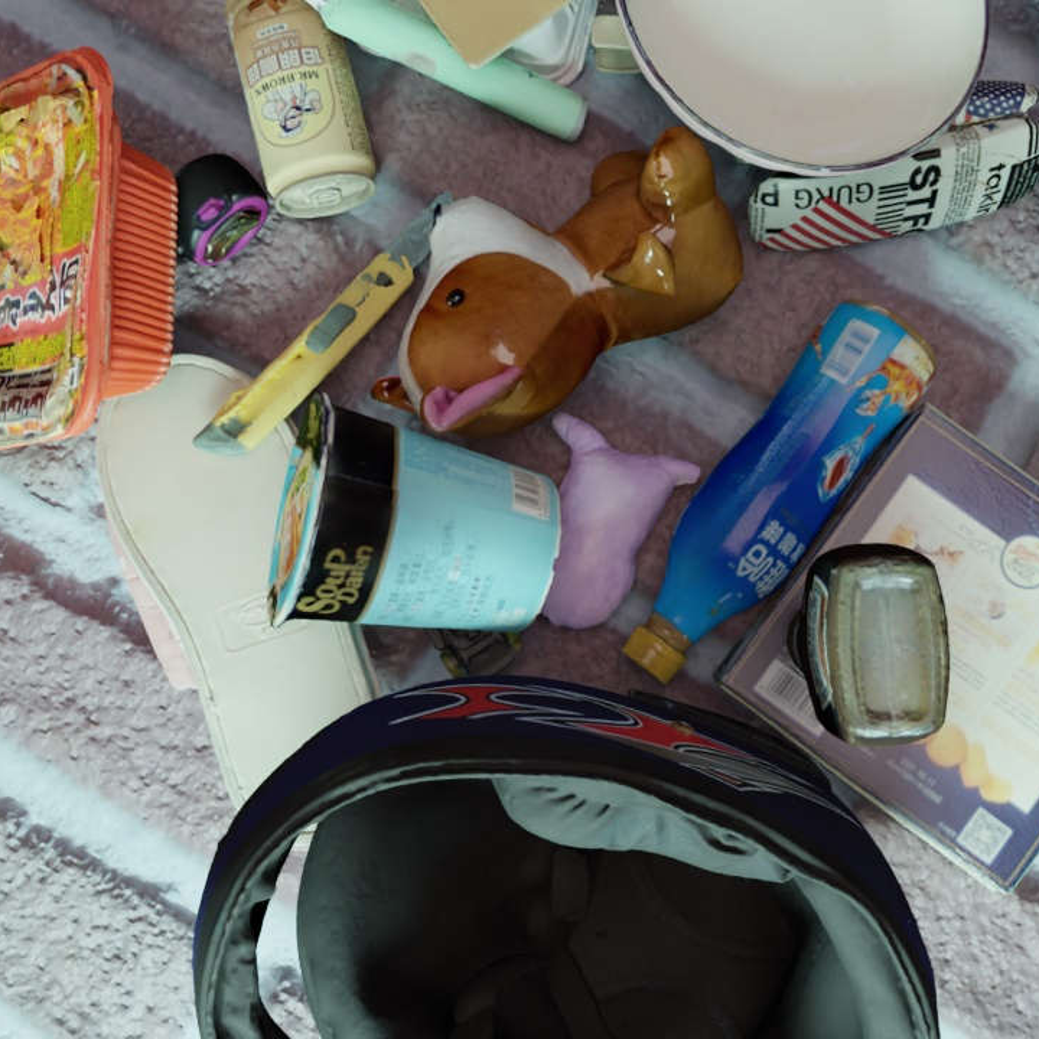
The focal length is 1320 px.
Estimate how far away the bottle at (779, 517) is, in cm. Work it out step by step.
Edge pixels: (900, 321), (638, 667)
Physical size ~ 22.4 cm
Apparent size = sqrt((900 - 638)**2 + (667 - 321)**2) = 434 px
Depth = focal length * physical size / apparent size = 1320 * 22.4 / 434 = 68.1 cm
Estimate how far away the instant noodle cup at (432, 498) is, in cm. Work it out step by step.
Edge pixels: (279, 511), (560, 511)
Physical size ~ 13.3 cm
Apparent size = 560 - 279 = 281 px
Depth = focal length * physical size / apparent size = 1320 * 13.3 / 281 = 62.5 cm
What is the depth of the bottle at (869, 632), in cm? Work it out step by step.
Edge pixels: (869, 543), (869, 745)
Physical size ~ 8.7 cm
Apparent size = 745 - 543 = 202 px
Depth = focal length * physical size / apparent size = 1320 * 8.7 / 202 = 56.9 cm
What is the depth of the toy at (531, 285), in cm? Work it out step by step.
Edge pixels: (371, 388), (742, 263)
Physical size ~ 19.5 cm
Apparent size = sqrt((742 - 371)**2 + (388 - 263)**2) = 391 px
Depth = focal length * physical size / apparent size = 1320 * 19.5 / 391 = 65.8 cm
